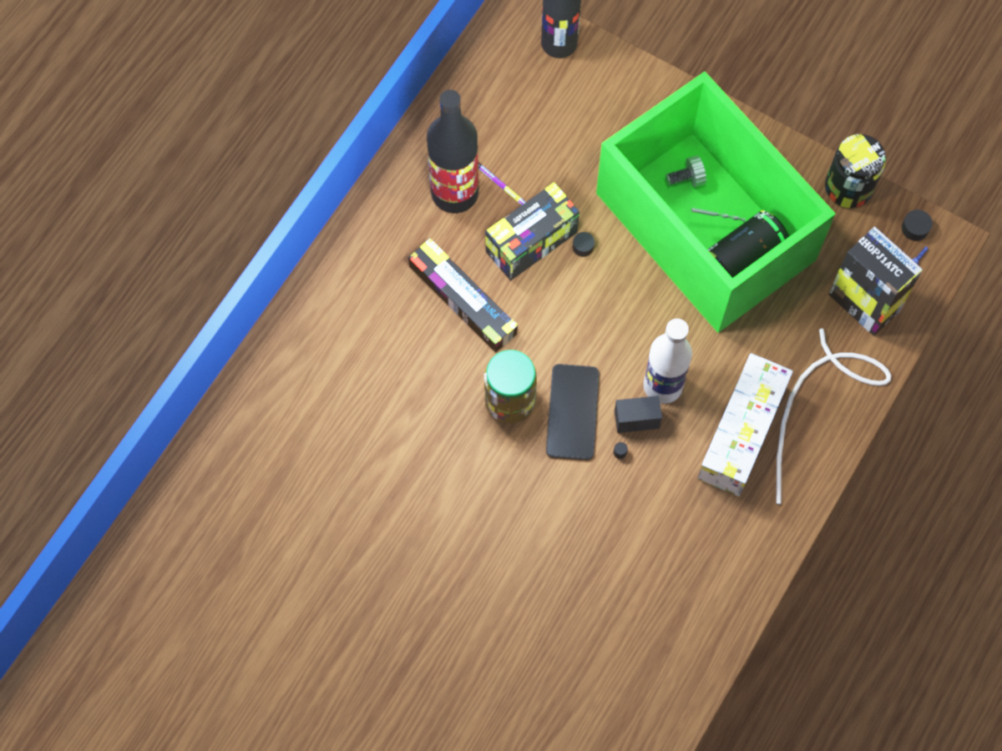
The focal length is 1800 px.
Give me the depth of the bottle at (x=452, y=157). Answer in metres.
Roughly 2.65 metres
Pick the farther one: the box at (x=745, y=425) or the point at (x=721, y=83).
The point at (x=721, y=83)
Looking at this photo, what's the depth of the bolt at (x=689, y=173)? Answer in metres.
Roughly 2.82 metres
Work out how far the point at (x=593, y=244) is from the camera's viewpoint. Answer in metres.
Roughly 2.79 metres
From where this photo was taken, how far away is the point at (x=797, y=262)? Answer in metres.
Roughly 2.73 metres
